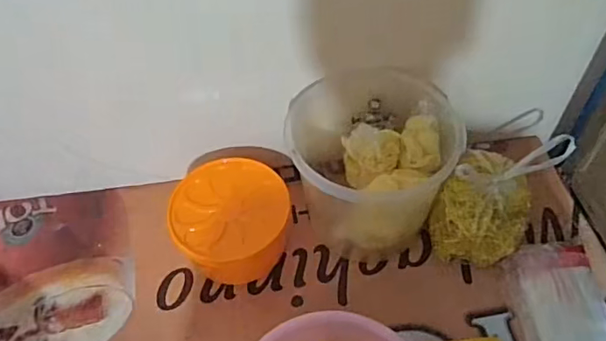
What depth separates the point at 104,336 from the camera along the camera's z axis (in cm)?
81.7

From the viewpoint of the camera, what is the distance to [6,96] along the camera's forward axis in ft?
2.705

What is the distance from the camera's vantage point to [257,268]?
882mm

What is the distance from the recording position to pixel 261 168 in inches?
34.28

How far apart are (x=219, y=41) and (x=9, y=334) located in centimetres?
57.3

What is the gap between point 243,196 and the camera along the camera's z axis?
852 mm

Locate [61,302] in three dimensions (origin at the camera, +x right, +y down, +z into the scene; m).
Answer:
(-0.398, 0.217, 0.856)

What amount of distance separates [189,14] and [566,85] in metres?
0.670

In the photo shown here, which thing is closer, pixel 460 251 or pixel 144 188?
pixel 460 251

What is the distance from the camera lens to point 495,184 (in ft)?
2.693

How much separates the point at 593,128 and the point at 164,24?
71.2 cm

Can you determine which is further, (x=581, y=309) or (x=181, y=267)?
(x=181, y=267)

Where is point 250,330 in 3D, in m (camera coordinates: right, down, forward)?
(-0.085, 0.257, 0.836)

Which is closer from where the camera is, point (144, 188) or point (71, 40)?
point (71, 40)

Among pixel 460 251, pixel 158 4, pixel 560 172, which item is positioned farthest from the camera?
pixel 560 172

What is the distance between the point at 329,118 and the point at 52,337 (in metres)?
0.574

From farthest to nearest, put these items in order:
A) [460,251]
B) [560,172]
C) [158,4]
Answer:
[560,172] > [460,251] > [158,4]

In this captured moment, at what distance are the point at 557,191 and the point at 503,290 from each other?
235 mm

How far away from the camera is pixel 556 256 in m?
0.832

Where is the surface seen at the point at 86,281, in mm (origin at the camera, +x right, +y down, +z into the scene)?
(-365, 188, 875)

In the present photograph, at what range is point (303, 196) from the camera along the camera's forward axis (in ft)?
3.093

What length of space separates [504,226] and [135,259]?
0.621 metres

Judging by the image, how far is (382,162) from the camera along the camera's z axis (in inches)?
32.50
